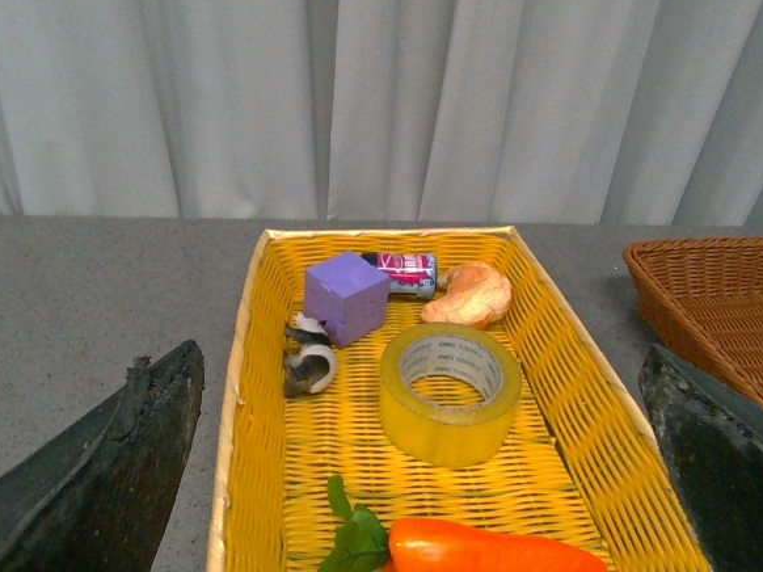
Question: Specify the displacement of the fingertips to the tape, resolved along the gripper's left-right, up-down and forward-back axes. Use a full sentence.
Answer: Reaching the tape means the fingers travel 4 cm to the right, 22 cm down and 18 cm forward.

